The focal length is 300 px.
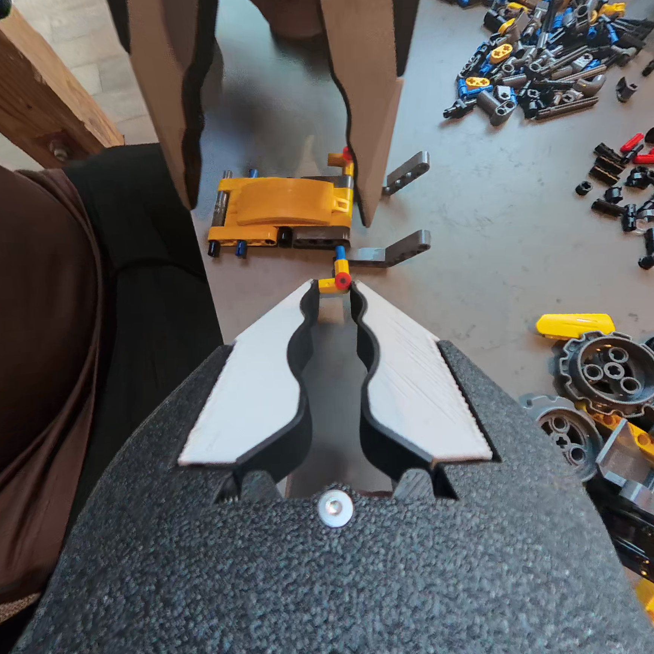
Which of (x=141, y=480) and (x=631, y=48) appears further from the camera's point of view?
(x=631, y=48)

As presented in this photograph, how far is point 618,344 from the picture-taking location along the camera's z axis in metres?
0.14

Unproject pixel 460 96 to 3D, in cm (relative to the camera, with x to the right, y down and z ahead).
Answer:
(8.8, -15.2, 18.9)

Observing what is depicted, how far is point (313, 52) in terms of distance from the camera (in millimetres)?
208

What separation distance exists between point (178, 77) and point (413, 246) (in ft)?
0.39

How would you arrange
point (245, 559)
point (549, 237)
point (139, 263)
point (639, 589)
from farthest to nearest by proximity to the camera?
point (139, 263) > point (549, 237) > point (639, 589) > point (245, 559)

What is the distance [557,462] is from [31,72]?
44.17 inches

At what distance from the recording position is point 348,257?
16.3 centimetres

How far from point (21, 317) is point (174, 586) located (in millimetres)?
243

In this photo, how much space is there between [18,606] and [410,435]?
42.1cm

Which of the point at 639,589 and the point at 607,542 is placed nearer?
the point at 607,542

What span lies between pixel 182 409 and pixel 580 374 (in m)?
0.16

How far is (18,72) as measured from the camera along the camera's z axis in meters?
0.68

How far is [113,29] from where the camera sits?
1193 millimetres

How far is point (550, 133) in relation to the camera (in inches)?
7.25

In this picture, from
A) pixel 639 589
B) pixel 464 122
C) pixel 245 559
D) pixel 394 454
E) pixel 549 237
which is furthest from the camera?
pixel 464 122

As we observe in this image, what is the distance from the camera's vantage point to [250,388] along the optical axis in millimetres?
81

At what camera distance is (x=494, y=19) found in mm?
201

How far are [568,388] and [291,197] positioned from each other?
164mm

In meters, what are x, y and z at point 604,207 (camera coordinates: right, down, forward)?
(0.161, -0.070, 0.166)

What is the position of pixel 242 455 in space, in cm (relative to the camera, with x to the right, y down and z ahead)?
(-1.8, 2.7, 6.6)

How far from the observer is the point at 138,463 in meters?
0.07
